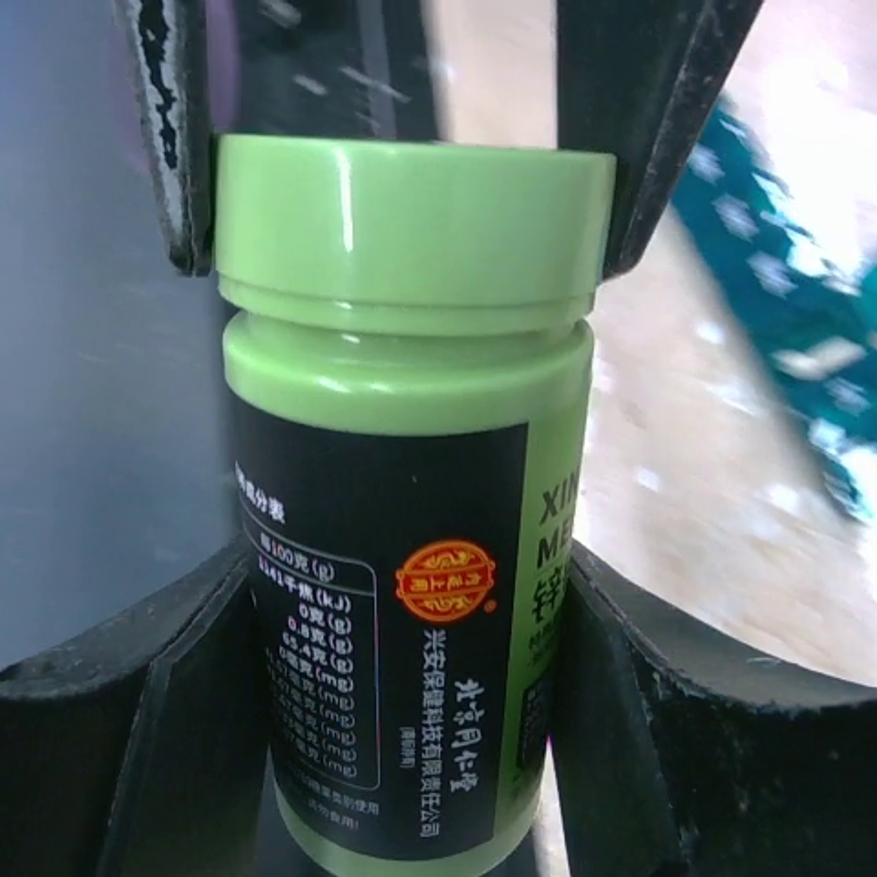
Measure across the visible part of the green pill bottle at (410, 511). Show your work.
Real span ≈ 4.4 cm
Opposite edges: (241, 502), (571, 520)
Span in the image = √((571 − 241)² + (520 − 502)²) = 330 px
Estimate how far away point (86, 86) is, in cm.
48.6
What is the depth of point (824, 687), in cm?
6.7
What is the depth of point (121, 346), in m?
0.45
